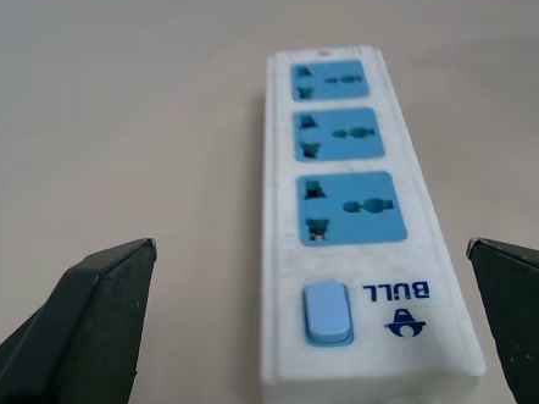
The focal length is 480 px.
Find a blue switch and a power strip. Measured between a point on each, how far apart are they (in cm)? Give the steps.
Blue switch: at (327, 304), depth ≈ 12.7 cm
Power strip: at (370, 341), depth ≈ 12.2 cm
Offset across the image ≈ 1.3 cm
Depth offset = 12.7 − 12.2 = 0.5 cm
Straight-line distance = √(offset across the image² + depth offset²) = √(1.3² + 0.5²) = 1.4 cm
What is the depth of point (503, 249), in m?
0.09
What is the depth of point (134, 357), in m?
0.09
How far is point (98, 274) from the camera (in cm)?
7.7
